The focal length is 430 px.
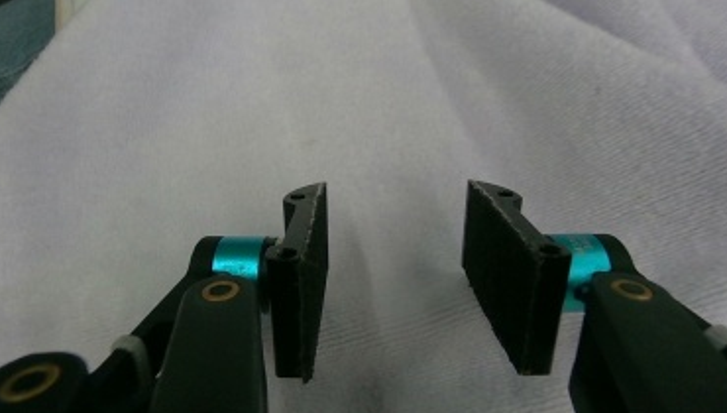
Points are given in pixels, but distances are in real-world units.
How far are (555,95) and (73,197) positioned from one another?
189mm

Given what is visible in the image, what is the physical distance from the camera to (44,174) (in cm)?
17.0

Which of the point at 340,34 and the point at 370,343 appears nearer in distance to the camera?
the point at 370,343

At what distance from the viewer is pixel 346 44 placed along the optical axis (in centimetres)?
17.5

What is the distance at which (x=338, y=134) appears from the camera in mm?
163

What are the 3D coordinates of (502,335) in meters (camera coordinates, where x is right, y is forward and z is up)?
(0.028, 0.086, -0.026)

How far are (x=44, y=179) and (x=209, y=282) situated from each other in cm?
14.6

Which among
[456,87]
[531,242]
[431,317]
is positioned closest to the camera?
[531,242]

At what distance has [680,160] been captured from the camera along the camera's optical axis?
5.49 inches

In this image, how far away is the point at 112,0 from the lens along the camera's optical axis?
18.4 centimetres

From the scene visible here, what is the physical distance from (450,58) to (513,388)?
0.123m

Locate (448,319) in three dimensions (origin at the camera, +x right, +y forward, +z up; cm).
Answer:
(2.6, 13.1, -3.4)

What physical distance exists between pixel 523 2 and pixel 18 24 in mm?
323

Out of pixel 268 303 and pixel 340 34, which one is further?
pixel 340 34

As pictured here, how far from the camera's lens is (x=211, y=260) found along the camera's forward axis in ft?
0.257

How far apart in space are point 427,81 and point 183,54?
104 mm

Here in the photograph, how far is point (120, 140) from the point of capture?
6.73 inches

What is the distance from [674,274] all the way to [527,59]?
8.8 centimetres

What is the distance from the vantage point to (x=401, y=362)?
130 mm

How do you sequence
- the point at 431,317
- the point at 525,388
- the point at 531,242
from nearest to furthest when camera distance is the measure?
1. the point at 531,242
2. the point at 525,388
3. the point at 431,317

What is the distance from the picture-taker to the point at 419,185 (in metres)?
0.152

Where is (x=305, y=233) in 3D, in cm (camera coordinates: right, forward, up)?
(-1.1, 8.1, -0.5)

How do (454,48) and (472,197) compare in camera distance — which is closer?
(472,197)
